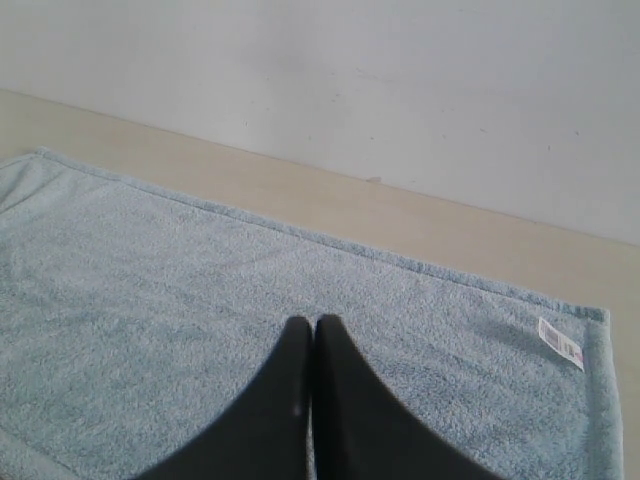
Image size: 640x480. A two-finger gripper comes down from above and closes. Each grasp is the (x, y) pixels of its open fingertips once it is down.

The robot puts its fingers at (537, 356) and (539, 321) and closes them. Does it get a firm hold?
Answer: Yes

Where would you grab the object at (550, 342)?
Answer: [[544, 317], [544, 365]]

